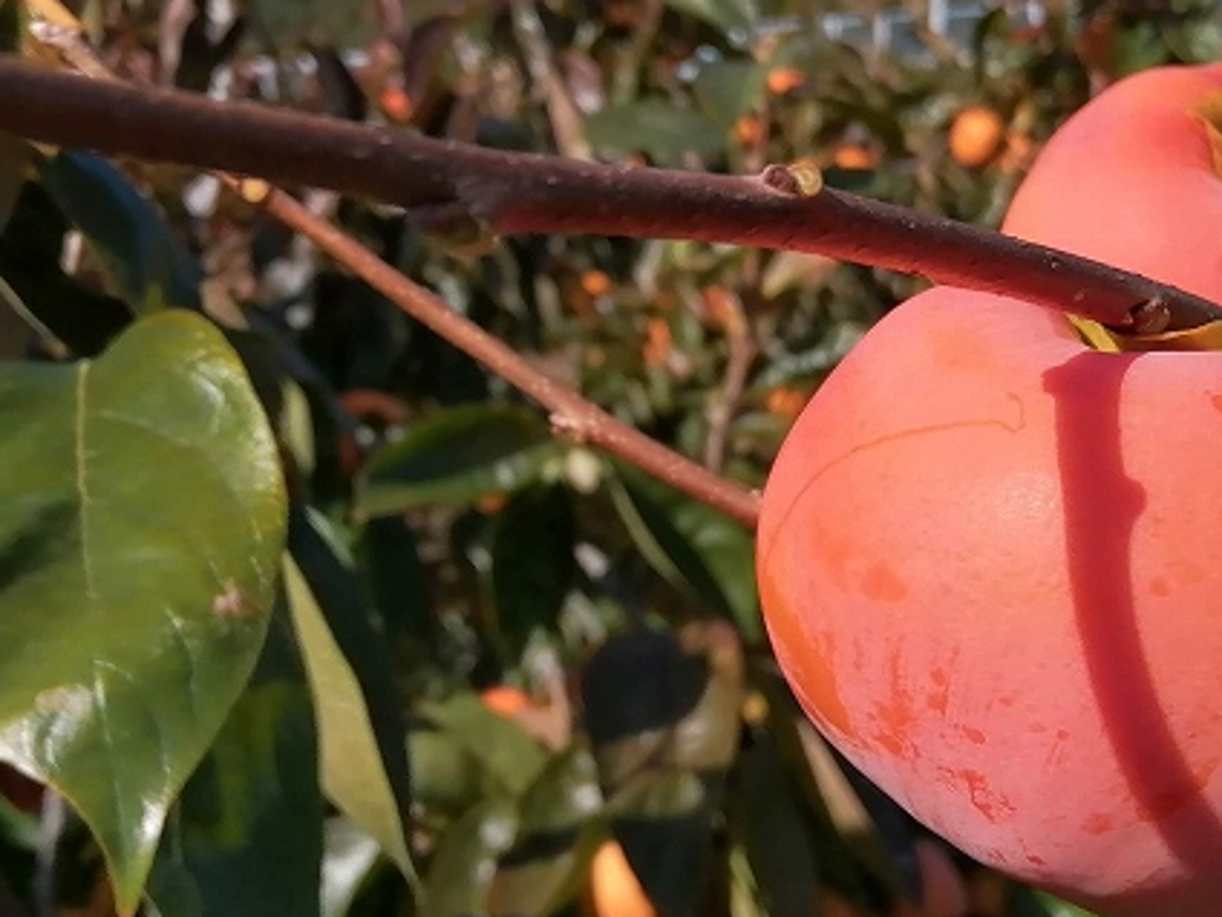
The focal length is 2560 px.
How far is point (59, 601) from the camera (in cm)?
34.6
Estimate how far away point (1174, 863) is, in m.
0.335
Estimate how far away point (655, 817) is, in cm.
58.4
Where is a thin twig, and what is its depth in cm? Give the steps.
Pixel: (514, 361)
Edge pixels: (243, 188), (756, 523)
Size in pixels = √((756 - 243)² + (523 - 188)²) = 613 px
Real size ≈ 10.2 cm
Distance = focal length · real size / size in pixels = 2560 · 10.2 / 613 = 42.6 cm
